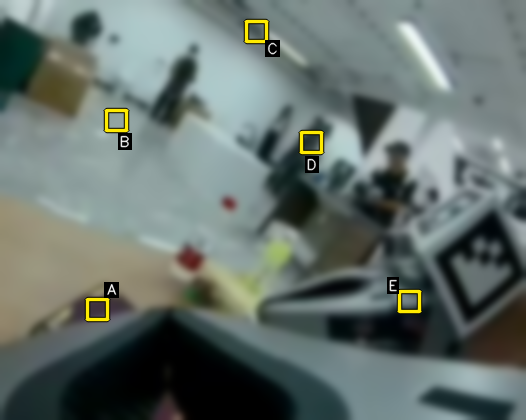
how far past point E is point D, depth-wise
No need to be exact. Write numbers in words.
Four thousand eight hundred forty-five millimetres.
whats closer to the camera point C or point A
Point A.
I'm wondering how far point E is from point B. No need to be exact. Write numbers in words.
Three thousand seven hundred ninety-seven millimetres.
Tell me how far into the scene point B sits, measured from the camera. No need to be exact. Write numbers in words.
Three thousand two hundred sixteen millimetres.
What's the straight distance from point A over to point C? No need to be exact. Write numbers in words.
Five thousand eight hundred eight millimetres.
